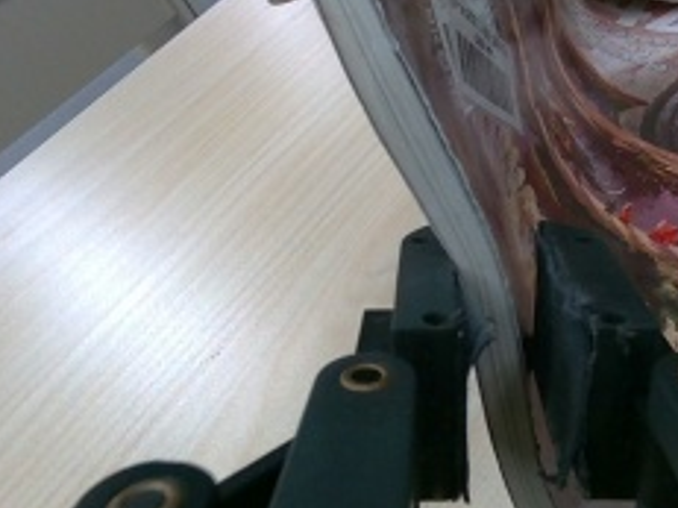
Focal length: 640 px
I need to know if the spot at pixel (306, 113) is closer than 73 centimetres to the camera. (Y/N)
Y.

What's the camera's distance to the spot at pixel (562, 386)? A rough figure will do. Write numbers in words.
Eight centimetres.

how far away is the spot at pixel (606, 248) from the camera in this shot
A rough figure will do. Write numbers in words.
Ten centimetres.

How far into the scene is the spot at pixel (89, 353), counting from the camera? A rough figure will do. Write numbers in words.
Twenty-eight centimetres.

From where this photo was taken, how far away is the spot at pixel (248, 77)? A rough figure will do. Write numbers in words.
Thirty-nine centimetres.

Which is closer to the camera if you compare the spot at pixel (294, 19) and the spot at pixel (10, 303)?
The spot at pixel (10, 303).

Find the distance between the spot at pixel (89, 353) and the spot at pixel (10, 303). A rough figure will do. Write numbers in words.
Eight centimetres.

